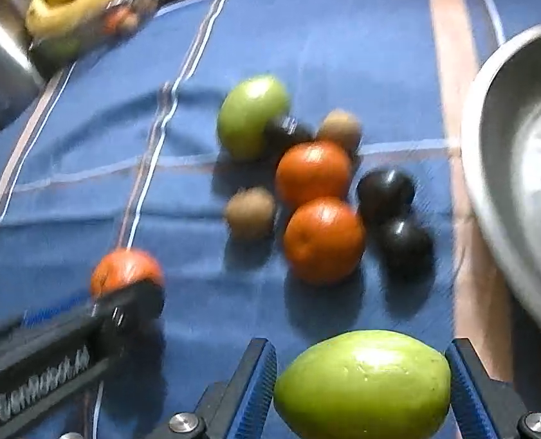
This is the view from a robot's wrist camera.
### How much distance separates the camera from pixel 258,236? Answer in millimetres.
202 mm

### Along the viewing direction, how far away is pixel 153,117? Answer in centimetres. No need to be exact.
30 cm

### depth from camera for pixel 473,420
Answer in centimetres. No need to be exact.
7 cm

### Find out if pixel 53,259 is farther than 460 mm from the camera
no

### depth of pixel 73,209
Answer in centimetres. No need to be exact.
29 cm

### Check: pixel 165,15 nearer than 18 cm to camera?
no

